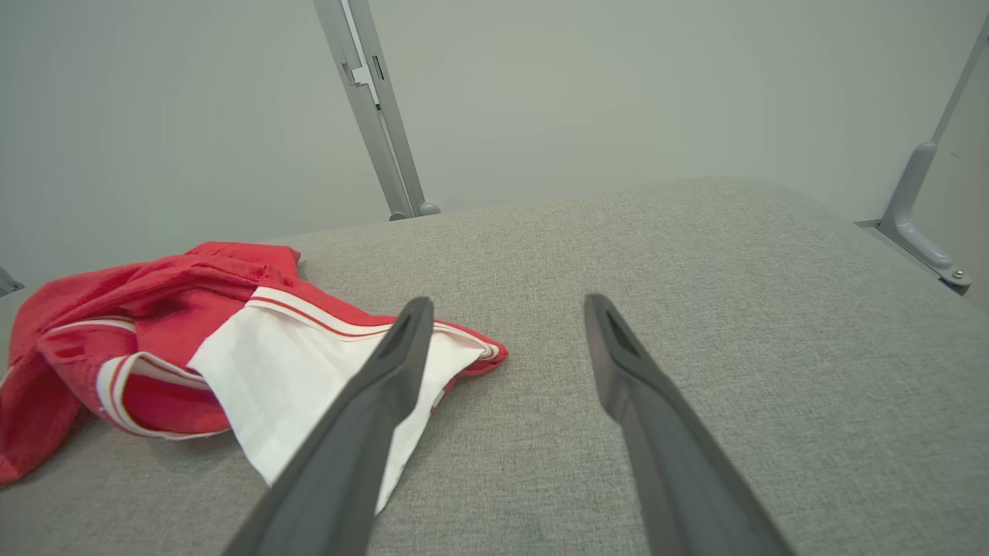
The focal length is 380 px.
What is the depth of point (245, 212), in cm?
75.5
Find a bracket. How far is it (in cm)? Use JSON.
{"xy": [902, 213], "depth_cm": 71.1}
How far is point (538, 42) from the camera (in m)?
0.586
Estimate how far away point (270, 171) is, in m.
0.703
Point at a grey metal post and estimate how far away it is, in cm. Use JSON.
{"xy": [378, 116], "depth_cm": 65.5}
